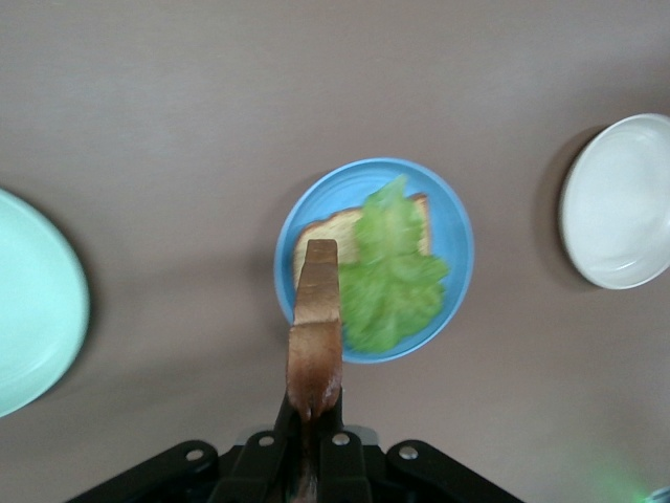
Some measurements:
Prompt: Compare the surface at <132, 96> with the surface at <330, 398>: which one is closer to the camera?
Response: The surface at <330, 398>

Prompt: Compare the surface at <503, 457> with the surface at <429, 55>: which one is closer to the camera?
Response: The surface at <429, 55>

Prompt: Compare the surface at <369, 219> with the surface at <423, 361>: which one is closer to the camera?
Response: The surface at <369, 219>

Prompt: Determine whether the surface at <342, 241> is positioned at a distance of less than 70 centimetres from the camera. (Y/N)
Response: Y

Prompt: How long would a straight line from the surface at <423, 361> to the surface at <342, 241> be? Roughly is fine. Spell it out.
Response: Seventeen centimetres

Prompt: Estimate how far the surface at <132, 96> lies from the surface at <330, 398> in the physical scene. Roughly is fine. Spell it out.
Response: Thirty-one centimetres

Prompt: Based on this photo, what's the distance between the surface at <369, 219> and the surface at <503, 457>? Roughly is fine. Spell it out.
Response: Thirty-seven centimetres

